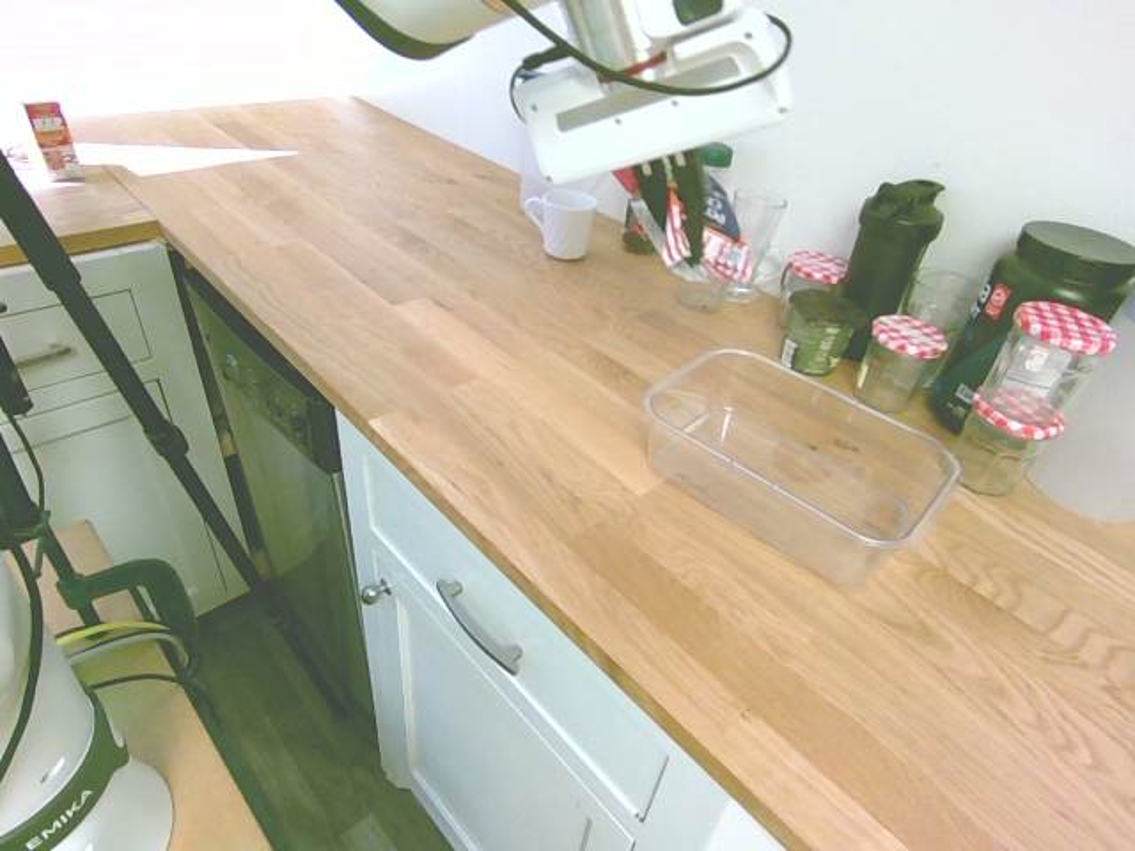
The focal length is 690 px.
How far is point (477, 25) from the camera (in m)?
0.433
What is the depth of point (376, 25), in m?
0.437
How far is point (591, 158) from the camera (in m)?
0.548
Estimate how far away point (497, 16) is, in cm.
42.3
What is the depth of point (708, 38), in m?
0.465
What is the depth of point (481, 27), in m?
0.438
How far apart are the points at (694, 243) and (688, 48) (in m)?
0.150
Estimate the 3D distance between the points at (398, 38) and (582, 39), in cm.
12.4
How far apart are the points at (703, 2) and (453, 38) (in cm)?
16.3
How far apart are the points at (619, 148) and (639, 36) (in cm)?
8.8
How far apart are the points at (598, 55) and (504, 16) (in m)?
0.078
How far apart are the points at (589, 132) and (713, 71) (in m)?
0.102
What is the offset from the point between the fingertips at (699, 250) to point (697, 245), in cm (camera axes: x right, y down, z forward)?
-0.4, -0.1, -1.4
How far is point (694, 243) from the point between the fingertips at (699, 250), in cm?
1.6
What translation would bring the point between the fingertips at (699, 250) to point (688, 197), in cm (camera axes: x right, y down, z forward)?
-1.6, -3.3, -3.9
